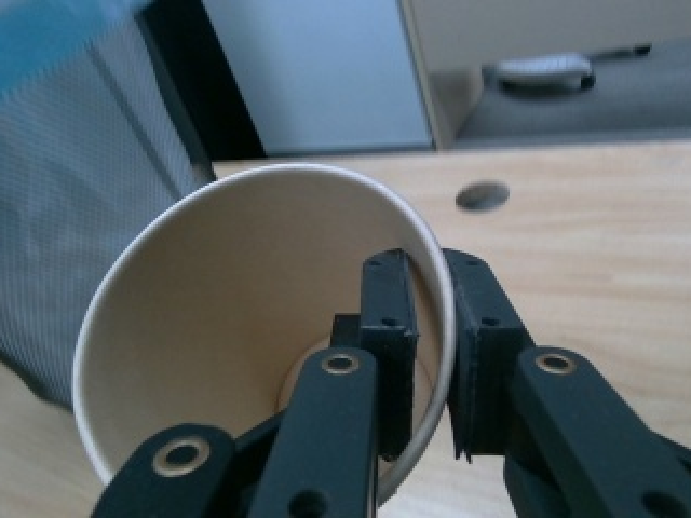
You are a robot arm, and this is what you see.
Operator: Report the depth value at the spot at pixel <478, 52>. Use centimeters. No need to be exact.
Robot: Close to 142 cm.
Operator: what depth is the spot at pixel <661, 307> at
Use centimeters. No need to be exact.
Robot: Its depth is about 27 cm.
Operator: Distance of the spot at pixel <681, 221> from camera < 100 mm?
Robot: No.
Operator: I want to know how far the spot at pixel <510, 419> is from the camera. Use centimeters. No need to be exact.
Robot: Close to 7 cm.
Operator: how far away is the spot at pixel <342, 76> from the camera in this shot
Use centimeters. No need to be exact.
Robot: 167 cm from the camera.
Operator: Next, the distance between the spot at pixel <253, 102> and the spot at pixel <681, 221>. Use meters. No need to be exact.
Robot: My estimate is 1.83 m.
